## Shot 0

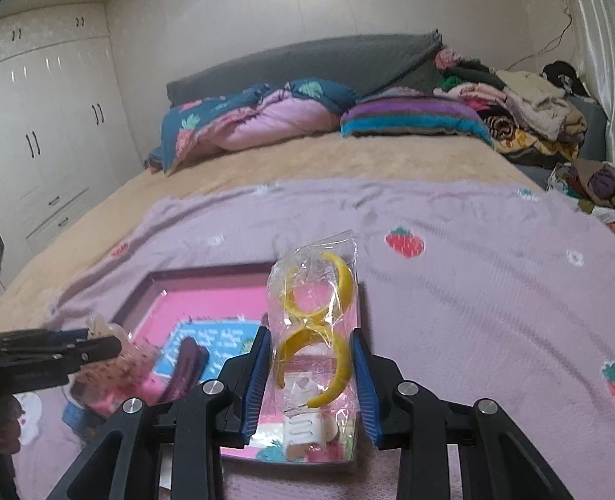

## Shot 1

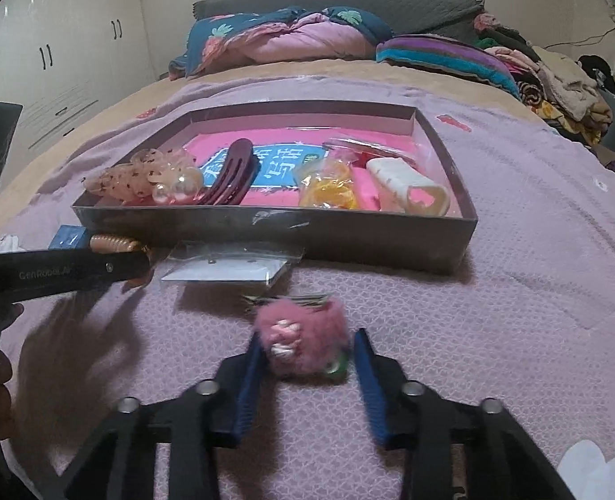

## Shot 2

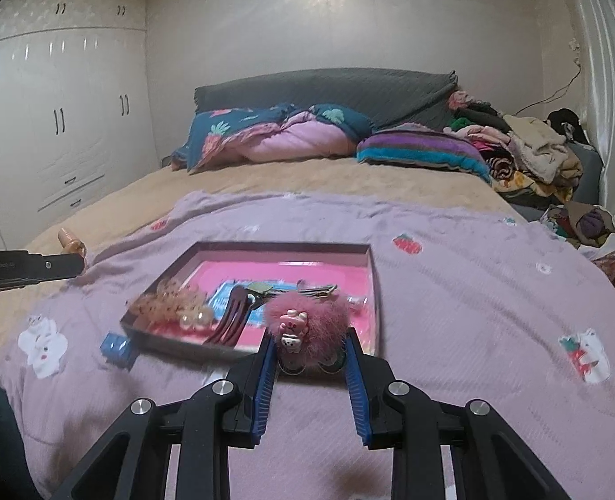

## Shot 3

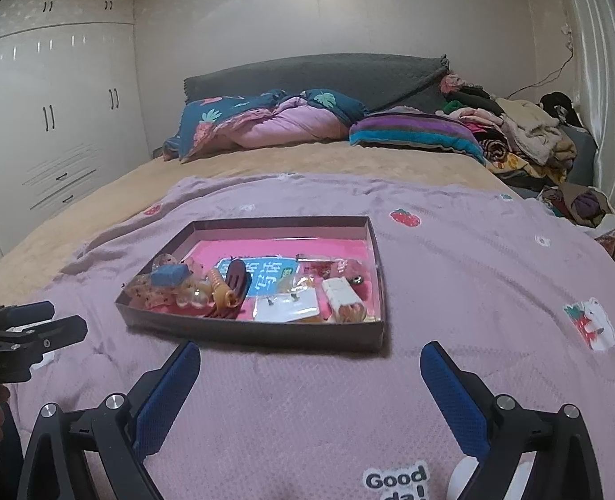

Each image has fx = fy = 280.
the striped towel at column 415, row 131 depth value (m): 1.06
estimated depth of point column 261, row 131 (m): 1.26
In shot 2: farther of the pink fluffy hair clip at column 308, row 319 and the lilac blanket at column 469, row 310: lilac blanket
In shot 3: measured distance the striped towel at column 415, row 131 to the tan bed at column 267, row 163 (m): 0.66
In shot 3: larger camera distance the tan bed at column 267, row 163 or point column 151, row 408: tan bed at column 267, row 163
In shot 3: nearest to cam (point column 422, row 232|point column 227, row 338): point column 227, row 338
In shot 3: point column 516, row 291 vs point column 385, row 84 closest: point column 516, row 291
